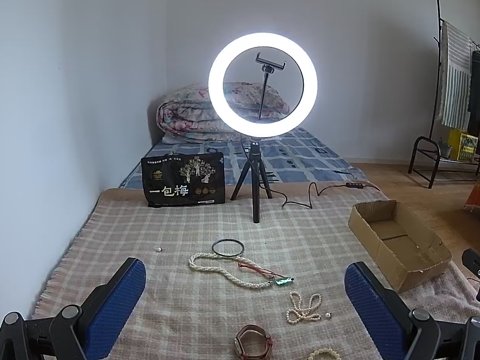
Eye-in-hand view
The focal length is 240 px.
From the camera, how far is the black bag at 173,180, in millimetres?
654 mm.
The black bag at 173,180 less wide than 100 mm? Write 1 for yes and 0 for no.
0
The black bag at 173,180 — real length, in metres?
Roughly 0.232 m at its longest.
